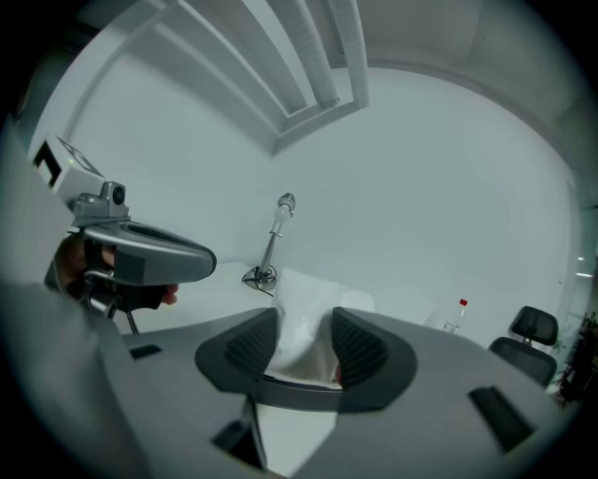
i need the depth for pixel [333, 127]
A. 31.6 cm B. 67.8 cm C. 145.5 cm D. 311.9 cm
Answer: B
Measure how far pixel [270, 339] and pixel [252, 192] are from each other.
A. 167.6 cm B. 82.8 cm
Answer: B
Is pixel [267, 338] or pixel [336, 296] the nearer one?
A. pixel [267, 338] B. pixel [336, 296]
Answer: A
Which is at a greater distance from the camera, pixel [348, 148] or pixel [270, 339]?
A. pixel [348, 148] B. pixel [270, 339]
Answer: A
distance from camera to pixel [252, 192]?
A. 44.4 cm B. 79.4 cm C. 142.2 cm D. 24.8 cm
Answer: B
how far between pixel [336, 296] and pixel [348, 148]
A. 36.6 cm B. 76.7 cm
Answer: B
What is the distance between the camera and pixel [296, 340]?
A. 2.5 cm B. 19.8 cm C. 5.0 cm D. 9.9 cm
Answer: D
